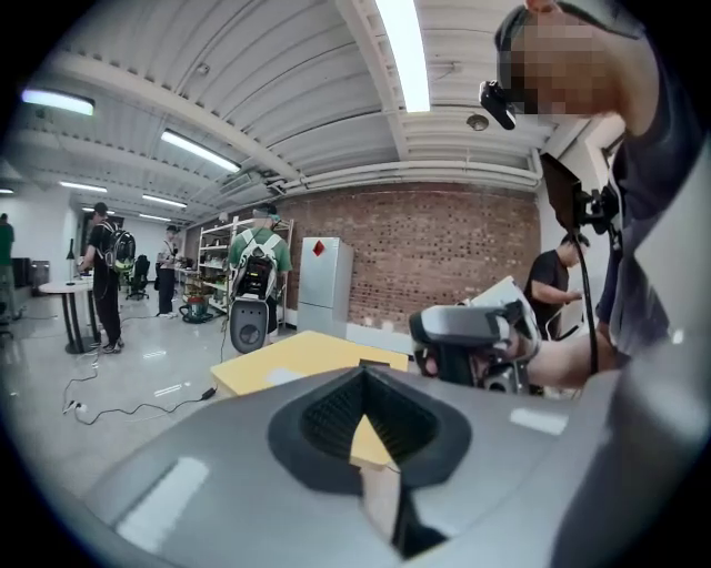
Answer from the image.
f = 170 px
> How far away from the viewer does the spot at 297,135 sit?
It's roughly 1.7 m from the lens.
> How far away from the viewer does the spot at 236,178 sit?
It's roughly 2.4 m from the lens.
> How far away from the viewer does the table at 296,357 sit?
It's roughly 0.6 m from the lens.
